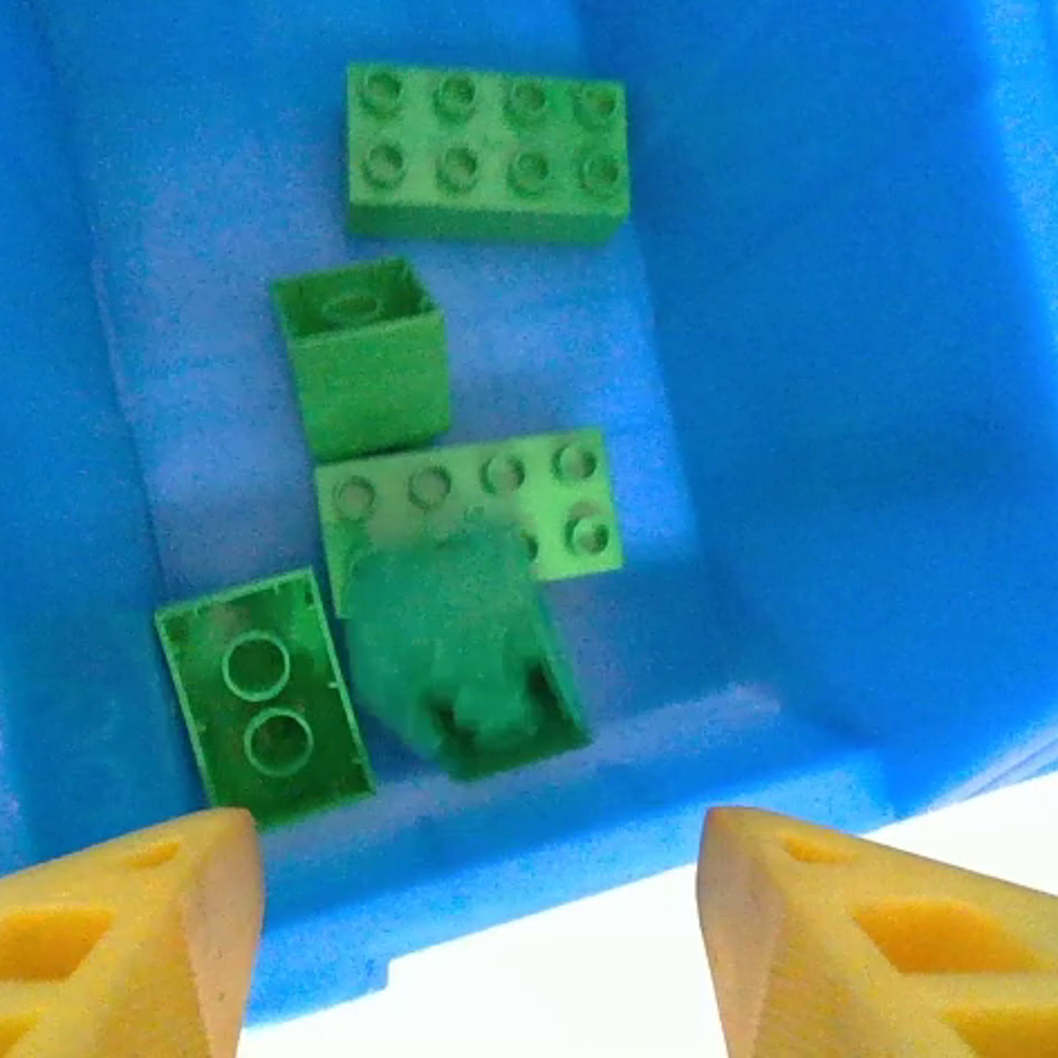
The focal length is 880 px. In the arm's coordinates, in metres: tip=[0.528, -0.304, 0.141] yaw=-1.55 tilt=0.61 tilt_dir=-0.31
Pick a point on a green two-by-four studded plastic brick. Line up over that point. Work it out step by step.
Green two-by-four studded plastic brick: pixel (462, 155)
Going straight down, the gripper lands at: (376, 742)
Error right in the picture ~ 0.017 m
Error up in the picture ~ 0.124 m
Picture right, in the arm's axes = (cos(yaw), sin(yaw)) = (cos(-1.55), sin(-1.55)) = (0.021, -1.000)
Picture up, in the arm's axes = (-sin(yaw), cos(yaw)) = (1.000, 0.021)
Move = error right * picture right + error up * picture up = 0.017 * (0.021, -1.000) + 0.124 * (1.000, 0.021) = (0.124, -0.014) m
New position = tip + move = (0.528, -0.304) + (0.124, -0.014) = (0.652, -0.318) m
Distance to move = sqrt(0.124**2 + (-0.014)**2) = 0.125 m
Lined up before moving (within 0.02 m)? 0.125 >= 0.02, so no
